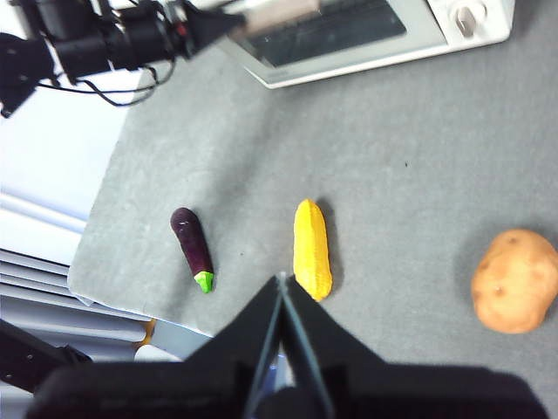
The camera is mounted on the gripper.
the corn at pixel (313, 249) distance to camera: 48.4 centimetres
the whole potato at pixel (514, 281) left-right offset: right by 19.1 centimetres
the whole potato at pixel (514, 281) distance from viewpoint: 32.9 centimetres
the corn at pixel (313, 249) lateral side: right
